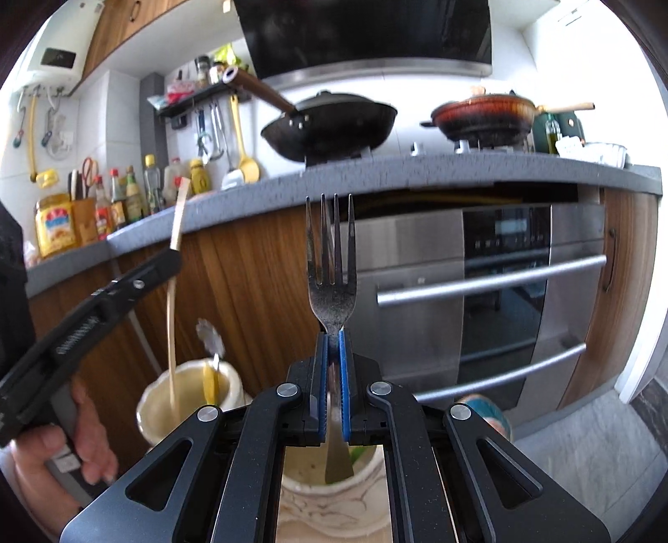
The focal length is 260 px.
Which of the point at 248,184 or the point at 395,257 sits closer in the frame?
the point at 248,184

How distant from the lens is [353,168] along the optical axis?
0.310m

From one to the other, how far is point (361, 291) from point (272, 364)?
219 mm

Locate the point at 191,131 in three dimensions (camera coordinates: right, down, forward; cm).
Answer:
(-58.7, -59.4, 81.5)

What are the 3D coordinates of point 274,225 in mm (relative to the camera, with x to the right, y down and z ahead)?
(-88, -75, 369)

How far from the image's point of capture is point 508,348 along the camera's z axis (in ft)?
1.362

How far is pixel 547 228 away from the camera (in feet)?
1.095

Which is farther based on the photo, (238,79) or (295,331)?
(295,331)

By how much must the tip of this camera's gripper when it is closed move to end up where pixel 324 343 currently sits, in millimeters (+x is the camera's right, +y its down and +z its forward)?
(-5, -7, -18)

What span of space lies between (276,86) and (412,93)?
49.5 cm

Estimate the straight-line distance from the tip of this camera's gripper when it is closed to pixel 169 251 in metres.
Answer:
0.124

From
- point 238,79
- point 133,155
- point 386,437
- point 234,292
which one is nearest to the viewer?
point 386,437

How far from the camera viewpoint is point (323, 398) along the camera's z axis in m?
0.080

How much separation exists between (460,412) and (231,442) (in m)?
0.072

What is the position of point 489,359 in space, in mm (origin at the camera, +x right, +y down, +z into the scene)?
(309, 167, 426)

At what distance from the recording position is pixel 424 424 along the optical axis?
0.062m

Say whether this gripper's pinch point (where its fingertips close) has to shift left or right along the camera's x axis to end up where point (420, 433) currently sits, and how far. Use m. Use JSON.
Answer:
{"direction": "right", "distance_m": 0.022}

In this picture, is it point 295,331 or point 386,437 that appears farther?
point 295,331

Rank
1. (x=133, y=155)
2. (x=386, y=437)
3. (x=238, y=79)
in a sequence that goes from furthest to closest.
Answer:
1. (x=133, y=155)
2. (x=238, y=79)
3. (x=386, y=437)

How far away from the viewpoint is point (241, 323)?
42.9 cm

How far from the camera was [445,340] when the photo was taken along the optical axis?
0.414 metres

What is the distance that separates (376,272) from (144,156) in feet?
3.512

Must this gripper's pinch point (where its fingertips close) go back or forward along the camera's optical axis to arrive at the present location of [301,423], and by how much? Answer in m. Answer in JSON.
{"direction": "back", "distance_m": 0.059}

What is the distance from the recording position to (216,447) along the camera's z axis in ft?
0.187

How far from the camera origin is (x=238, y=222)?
37.0 centimetres

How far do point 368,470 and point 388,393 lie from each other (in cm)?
7.4

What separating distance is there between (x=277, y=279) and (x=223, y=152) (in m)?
0.702
